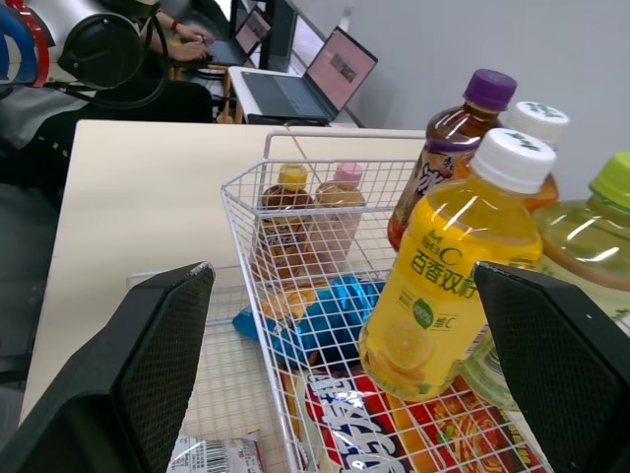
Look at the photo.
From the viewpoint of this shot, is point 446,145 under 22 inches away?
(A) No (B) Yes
(B) Yes
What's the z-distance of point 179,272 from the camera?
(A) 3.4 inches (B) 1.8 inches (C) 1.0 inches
(A) 3.4 inches
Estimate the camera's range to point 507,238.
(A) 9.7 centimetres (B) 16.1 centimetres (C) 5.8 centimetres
(B) 16.1 centimetres
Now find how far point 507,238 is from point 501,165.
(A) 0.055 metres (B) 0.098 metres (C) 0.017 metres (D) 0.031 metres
(D) 0.031 metres
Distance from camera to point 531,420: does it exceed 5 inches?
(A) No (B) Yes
(A) No
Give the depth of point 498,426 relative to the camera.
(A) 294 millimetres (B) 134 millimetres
(A) 294 millimetres
